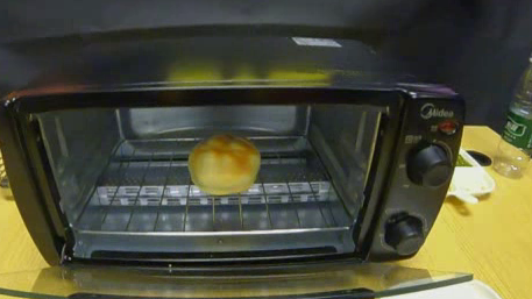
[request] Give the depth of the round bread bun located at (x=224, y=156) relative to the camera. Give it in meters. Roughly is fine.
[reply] 0.33 meters
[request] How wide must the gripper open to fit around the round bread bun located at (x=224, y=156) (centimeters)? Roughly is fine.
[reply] 6 centimeters
